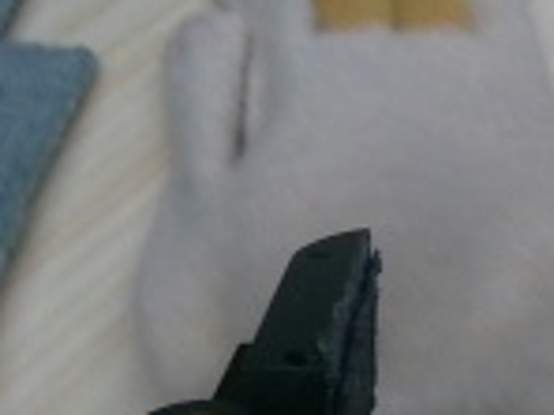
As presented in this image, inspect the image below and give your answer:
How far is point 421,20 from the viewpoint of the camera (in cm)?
19.4

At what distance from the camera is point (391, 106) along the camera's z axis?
0.183m

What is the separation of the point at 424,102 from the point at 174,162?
0.059 m

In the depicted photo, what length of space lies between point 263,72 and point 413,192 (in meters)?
0.047

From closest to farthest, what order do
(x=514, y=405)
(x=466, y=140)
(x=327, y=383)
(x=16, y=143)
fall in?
(x=327, y=383) < (x=514, y=405) < (x=466, y=140) < (x=16, y=143)

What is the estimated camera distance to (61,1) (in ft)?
0.772

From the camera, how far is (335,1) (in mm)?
198

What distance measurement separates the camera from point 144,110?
209 millimetres

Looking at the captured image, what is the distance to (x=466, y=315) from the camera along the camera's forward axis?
0.530 ft

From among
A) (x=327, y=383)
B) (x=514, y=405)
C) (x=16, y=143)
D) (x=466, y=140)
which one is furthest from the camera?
(x=16, y=143)

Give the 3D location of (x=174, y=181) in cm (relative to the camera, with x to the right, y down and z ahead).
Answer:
(-2.2, -0.6, 19.0)

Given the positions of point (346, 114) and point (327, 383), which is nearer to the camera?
point (327, 383)

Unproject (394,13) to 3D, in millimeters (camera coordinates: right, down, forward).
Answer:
(29, -47, 197)

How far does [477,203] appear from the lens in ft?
0.570

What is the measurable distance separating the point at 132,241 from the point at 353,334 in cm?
11.0

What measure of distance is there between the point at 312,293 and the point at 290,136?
94 mm

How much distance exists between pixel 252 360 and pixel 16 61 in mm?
165

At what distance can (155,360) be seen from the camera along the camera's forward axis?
16.8cm

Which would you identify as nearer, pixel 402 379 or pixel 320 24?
pixel 402 379

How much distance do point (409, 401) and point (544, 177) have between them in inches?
2.34

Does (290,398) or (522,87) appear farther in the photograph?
(522,87)

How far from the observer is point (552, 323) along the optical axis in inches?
6.17

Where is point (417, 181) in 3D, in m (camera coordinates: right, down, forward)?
(0.031, -0.006, 0.176)
